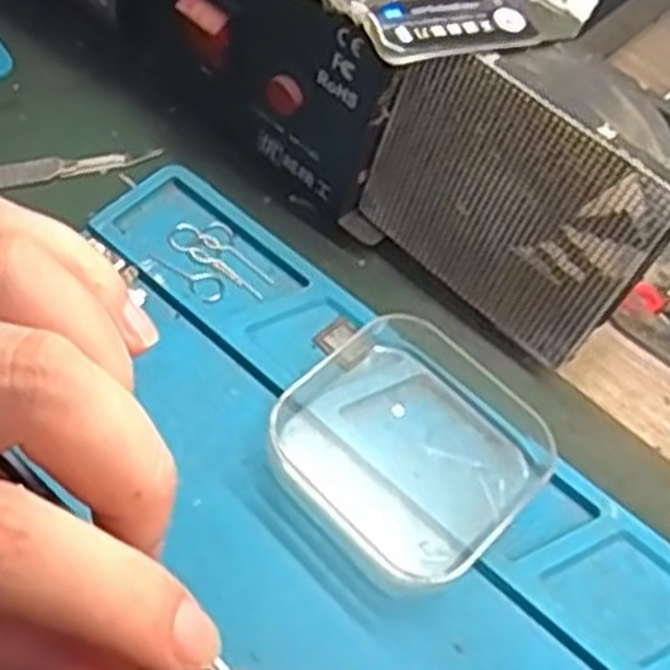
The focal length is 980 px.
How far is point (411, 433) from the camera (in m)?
0.263
